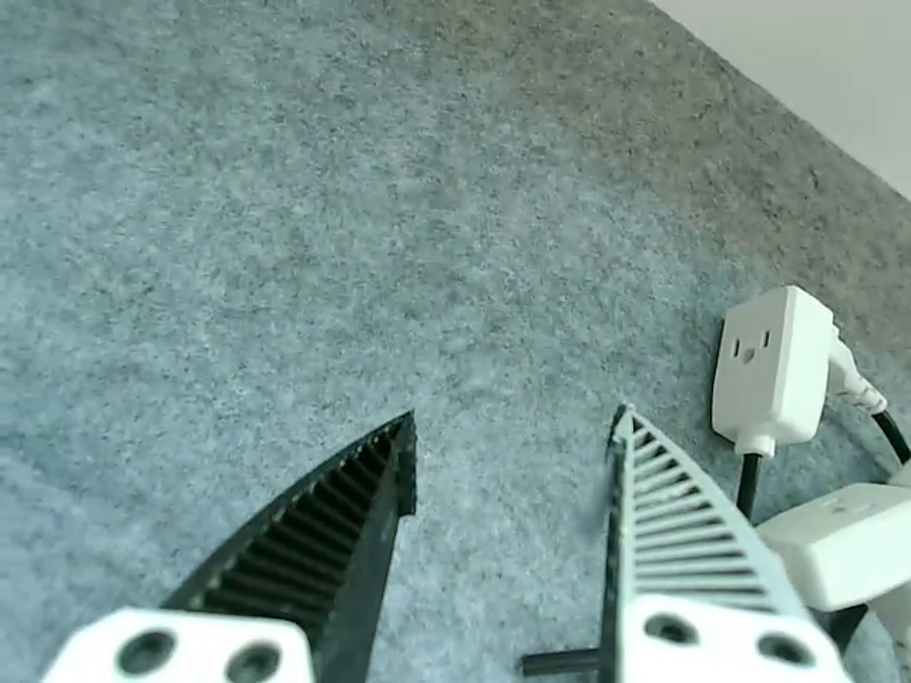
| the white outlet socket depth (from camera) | 21 centimetres |
